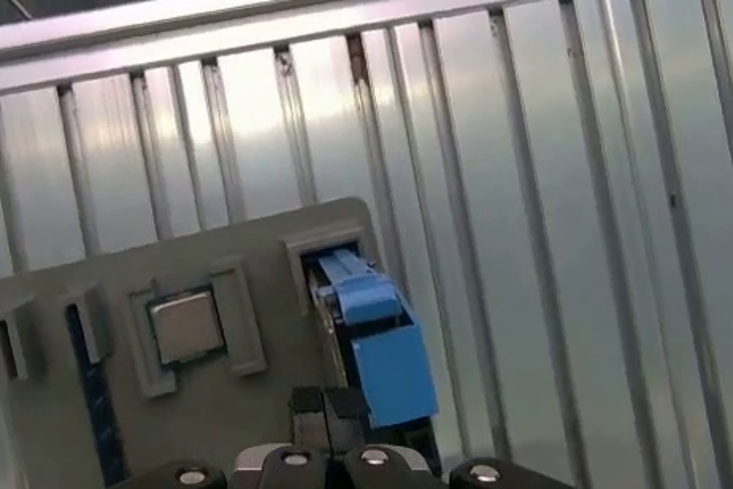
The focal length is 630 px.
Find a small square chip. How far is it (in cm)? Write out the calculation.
Position in the image: (184, 329)
Endpoints: (178, 293), (195, 359)
Apparent span = sqrt((195 - 178)^2 + (359 - 293)^2) = 68 px
True span: about 3.5 cm
Depth = focal length * true span / apparent span = 630 * 3.5 / 68 = 32.4 cm
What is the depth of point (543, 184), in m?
0.345
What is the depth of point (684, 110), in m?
0.348
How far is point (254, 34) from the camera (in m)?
0.342
